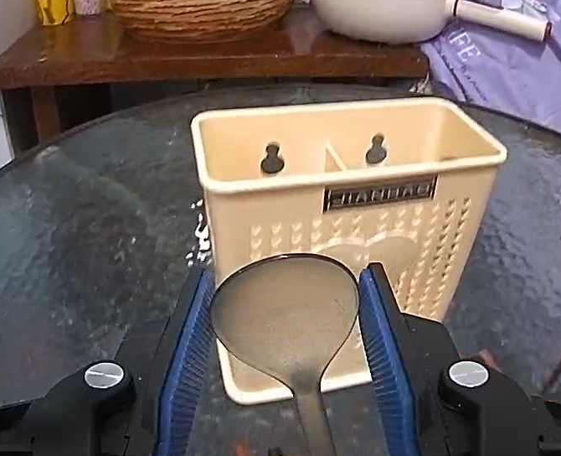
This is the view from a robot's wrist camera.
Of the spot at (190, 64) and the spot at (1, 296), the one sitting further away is the spot at (190, 64).
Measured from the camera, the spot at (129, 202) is 0.466 meters away.
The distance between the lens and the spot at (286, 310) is 0.122 meters.
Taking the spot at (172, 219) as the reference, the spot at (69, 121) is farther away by 0.447 meters.
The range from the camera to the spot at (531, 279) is 0.385 meters.
